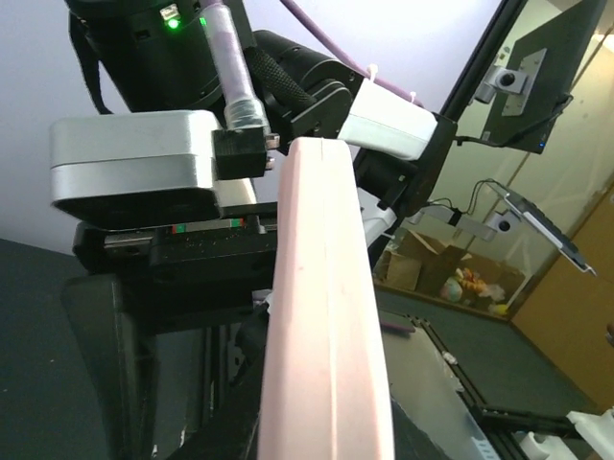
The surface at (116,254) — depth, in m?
0.155
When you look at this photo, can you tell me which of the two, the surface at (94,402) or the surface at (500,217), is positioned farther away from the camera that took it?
surface at (500,217)
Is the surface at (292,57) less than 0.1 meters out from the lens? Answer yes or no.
No.
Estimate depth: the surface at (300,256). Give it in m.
0.087
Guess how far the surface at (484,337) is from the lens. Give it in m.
3.096
